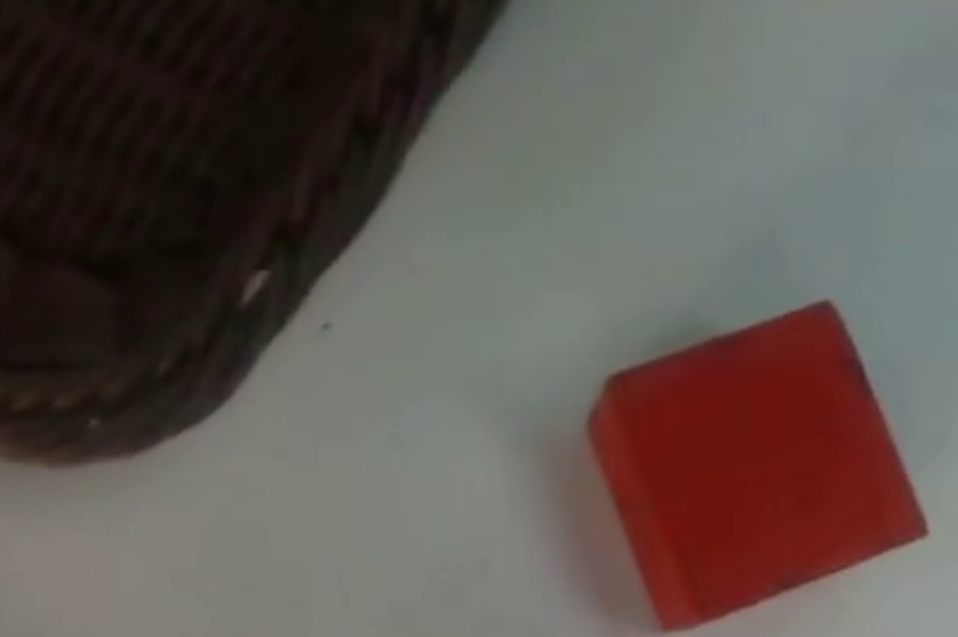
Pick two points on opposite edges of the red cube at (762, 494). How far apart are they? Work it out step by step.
Real size ≈ 4.8 cm
Opposite edges: (704, 343), (797, 584)
Apparent size = √((797 − 704)² + (584 − 343)²) = 258 px
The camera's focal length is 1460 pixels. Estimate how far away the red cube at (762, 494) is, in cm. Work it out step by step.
Depth = focal length × real size ÷ apparent size = 1460 × 4.8 ÷ 258 = 27.2 cm
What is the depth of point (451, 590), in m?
0.308
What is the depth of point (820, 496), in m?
0.273
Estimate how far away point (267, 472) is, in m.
0.307
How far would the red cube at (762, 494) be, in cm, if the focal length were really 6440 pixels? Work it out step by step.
Depth = focal length × real size ÷ apparent size = 6440 × 4.8 ÷ 258 = 119.8 cm
